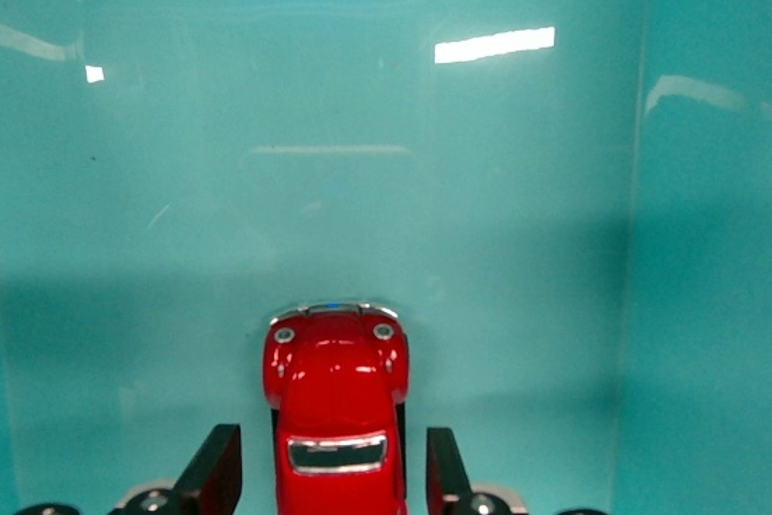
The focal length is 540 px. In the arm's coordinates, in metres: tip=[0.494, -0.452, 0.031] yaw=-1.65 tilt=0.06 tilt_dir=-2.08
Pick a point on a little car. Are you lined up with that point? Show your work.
Little car: pixel (336, 358)
Going straight down, the gripper lands at: (337, 452)
Error right in the picture ≈ 0.001 m
Error up in the picture ≈ 0.029 m
Picture right, in the arm's axes = (cos(yaw), sin(yaw)) = (cos(-1.65), sin(-1.65)) = (-0.079, -0.997)
Picture up, in the arm's axes = (-sin(yaw), cos(yaw)) = (0.997, -0.079)
Move = error right * picture right + error up * picture up = 0.001 * (-0.079, -0.997) + 0.029 * (0.997, -0.079) = (0.029, -0.003) m
Target = tip + move = (0.494, -0.452) + (0.029, -0.003) = (0.523, -0.455) m
Distance to move = sqrt(0.029^2 + (-0.003)^2) = 0.029 m
Lined up (within 0.02 m)? 0.029 >= 0.02, so no
